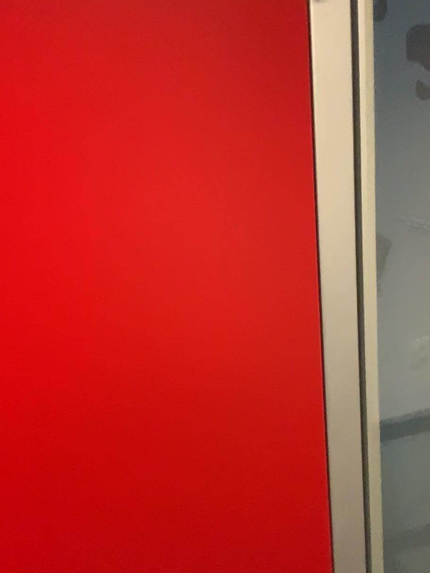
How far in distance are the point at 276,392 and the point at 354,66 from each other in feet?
1.29

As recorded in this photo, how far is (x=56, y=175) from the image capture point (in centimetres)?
78

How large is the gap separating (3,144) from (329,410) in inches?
20.3

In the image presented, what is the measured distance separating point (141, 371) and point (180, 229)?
6.7 inches

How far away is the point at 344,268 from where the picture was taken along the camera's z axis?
919 mm

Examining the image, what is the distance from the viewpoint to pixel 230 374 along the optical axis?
904 millimetres

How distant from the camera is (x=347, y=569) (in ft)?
3.40

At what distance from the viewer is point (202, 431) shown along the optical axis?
35.8 inches

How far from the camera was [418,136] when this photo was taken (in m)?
1.76

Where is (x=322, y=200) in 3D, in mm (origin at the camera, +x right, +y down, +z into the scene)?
(127, -101, 894)

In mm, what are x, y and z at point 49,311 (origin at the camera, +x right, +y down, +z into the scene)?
(-177, 26, 809)

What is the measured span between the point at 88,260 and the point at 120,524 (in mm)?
328

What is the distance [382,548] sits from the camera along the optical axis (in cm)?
209

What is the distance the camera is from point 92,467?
870mm

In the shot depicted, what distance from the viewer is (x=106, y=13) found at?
756mm

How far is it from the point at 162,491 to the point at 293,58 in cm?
53

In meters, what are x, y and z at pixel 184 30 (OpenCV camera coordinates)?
(-0.03, -0.26, 0.79)
